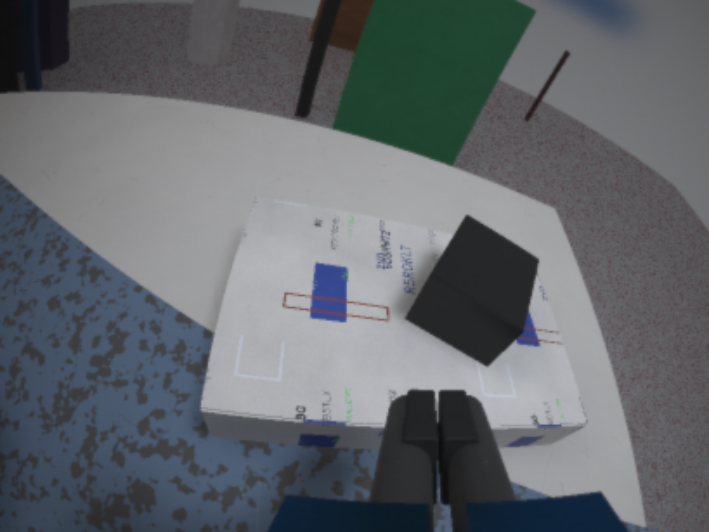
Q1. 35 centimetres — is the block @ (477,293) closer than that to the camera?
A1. Yes

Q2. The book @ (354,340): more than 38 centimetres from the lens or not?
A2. No

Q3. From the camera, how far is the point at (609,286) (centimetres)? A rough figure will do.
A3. 143 centimetres

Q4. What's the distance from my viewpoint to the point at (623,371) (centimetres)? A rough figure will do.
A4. 108 centimetres

